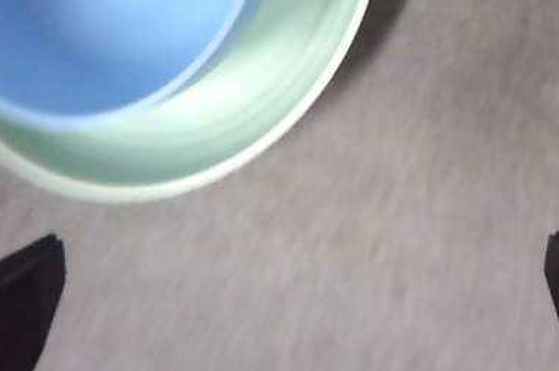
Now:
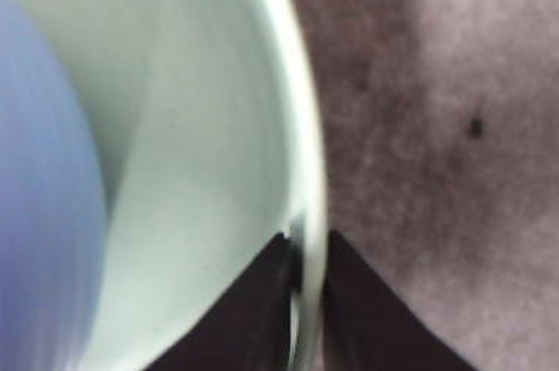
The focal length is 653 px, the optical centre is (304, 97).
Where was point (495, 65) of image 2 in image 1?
out of view
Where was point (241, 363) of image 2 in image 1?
on the gripper
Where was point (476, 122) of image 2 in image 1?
out of view
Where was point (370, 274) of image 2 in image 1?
on the gripper
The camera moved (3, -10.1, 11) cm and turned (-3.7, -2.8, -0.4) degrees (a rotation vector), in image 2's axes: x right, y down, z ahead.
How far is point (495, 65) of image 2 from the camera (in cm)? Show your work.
Match in image 1: out of view, so can't triangulate
Estimated depth ≈ 12.2 cm
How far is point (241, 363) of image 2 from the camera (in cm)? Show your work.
Match in image 1: it moves with the camera, so can't triangulate
Estimated depth ≈ 7.9 cm
